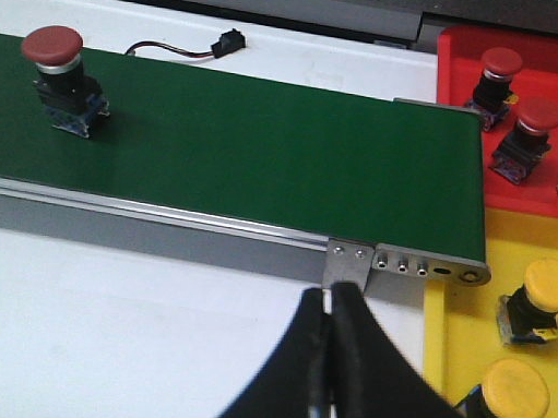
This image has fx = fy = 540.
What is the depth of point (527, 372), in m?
0.314
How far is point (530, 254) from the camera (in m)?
0.456
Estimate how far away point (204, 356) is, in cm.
38.4
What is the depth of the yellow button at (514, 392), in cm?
31.4
